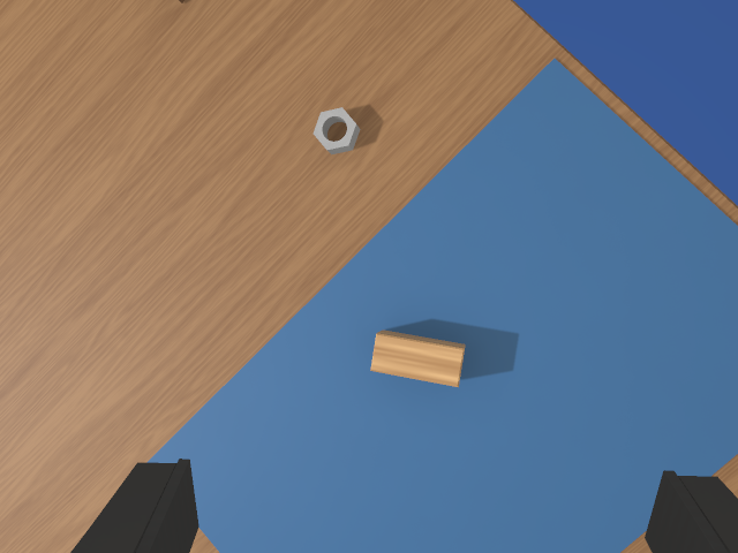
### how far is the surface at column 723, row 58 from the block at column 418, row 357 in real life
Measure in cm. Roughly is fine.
about 122 centimetres

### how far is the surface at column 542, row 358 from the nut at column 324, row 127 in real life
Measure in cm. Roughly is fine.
about 21 centimetres

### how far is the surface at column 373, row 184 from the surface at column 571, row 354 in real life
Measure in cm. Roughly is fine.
about 17 centimetres

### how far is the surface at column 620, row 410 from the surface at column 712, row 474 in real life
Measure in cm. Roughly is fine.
about 6 centimetres

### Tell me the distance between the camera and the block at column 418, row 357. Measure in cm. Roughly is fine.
about 35 centimetres

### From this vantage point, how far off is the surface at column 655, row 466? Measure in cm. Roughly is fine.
about 35 centimetres

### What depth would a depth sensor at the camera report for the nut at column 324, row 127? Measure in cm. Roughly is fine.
about 39 centimetres

